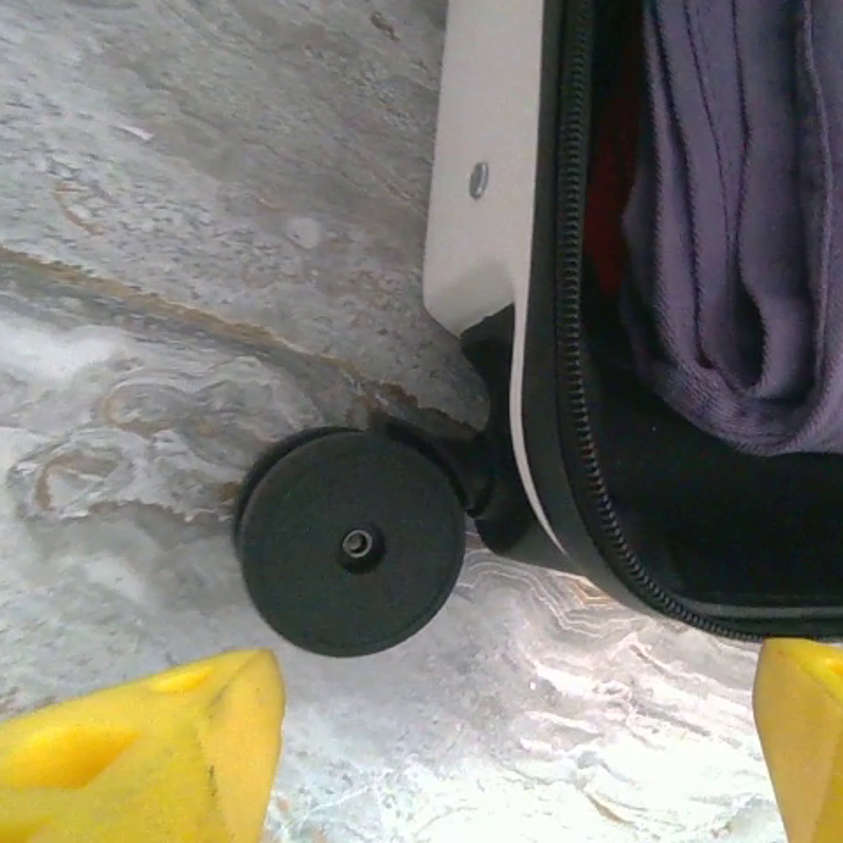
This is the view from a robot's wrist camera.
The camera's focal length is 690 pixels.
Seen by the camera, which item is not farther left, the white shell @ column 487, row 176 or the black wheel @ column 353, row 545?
the white shell
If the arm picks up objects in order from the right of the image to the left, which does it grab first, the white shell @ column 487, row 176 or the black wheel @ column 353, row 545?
the white shell
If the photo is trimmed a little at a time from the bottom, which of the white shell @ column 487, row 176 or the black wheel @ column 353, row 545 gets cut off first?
the black wheel
